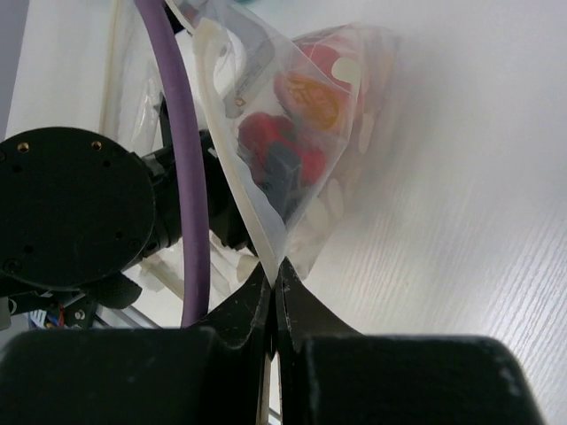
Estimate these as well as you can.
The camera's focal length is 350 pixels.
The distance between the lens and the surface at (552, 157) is 244 mm.
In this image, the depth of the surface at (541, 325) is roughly 248 mm.
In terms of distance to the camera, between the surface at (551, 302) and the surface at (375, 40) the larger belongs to the surface at (375, 40).
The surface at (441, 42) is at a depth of 276 mm.
